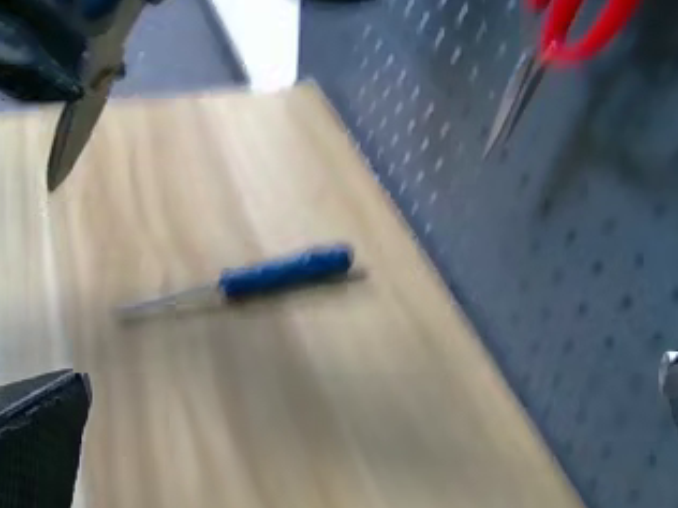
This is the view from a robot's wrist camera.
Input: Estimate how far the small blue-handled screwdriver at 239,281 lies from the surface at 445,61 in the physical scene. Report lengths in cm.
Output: 18.1 cm
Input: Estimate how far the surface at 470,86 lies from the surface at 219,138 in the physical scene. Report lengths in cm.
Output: 26.2 cm
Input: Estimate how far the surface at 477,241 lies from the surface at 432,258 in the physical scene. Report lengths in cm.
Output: 7.3 cm
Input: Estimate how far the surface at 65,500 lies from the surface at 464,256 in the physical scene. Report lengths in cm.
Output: 44.9 cm
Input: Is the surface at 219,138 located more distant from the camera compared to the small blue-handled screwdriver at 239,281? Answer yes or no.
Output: yes
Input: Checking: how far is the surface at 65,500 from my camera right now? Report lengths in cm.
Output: 9.1 cm
